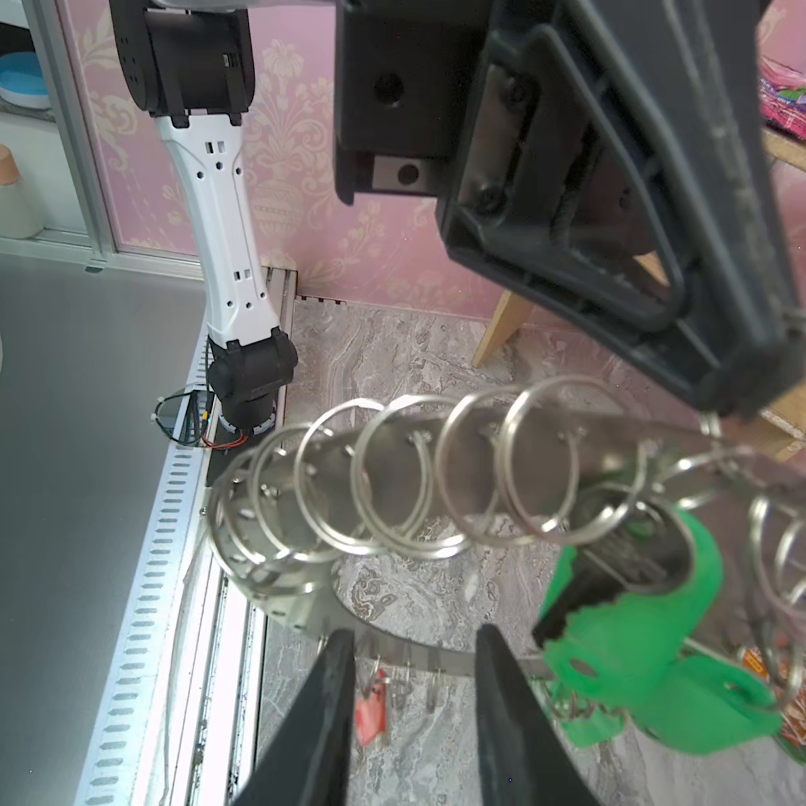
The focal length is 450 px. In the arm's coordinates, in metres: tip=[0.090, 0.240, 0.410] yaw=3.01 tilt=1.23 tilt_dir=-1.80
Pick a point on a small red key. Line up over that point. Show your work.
Small red key: pixel (371, 705)
Going straight down, the gripper lands at: (282, 797)
Error right in the picture ≈ 0.070 m
Error up in the picture ≈ 0.062 m
Picture right, in the arm's axes = (cos(yaw), sin(yaw)) = (cos(3.01), sin(3.01)) = (-0.991, 0.131)
Picture up, in the arm's axes = (-sin(yaw), cos(yaw)) = (-0.131, -0.991)
Move = error right · picture right + error up · picture up = 0.070 · (-0.991, 0.131) + 0.062 · (-0.131, -0.991) = (-0.077, -0.052) m
New position = tip + move = (0.090, 0.240) + (-0.077, -0.052) = (0.013, 0.188) m
Length of the move = √((-0.077)² + (-0.052)²) = 0.093 m
Lined up before moving (within 0.02 m)? 0.093 ≥ 0.02, so no
